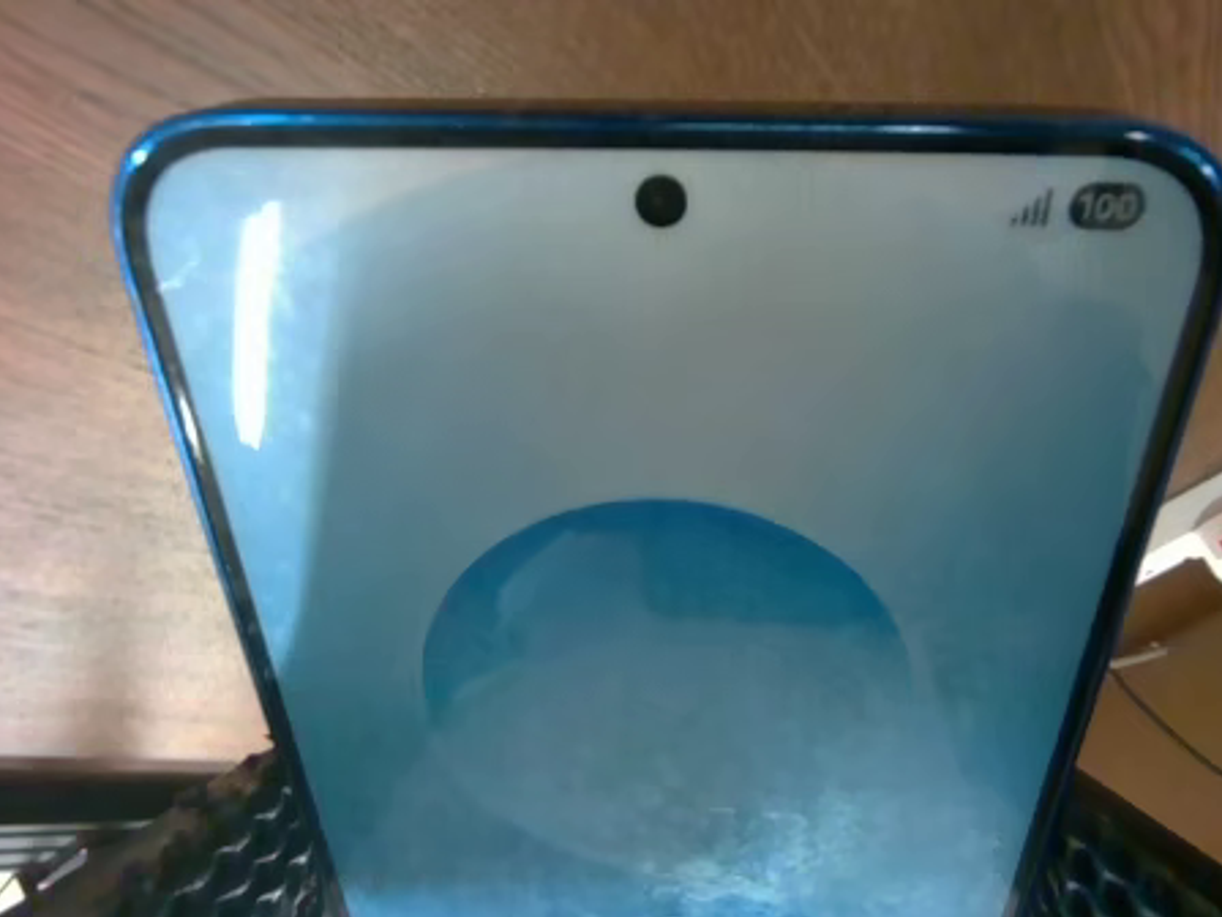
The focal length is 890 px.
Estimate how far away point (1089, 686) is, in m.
0.078
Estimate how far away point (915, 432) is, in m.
0.067
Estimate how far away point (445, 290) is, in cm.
6.3
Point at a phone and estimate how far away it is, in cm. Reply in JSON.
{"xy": [677, 405], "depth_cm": 6.7}
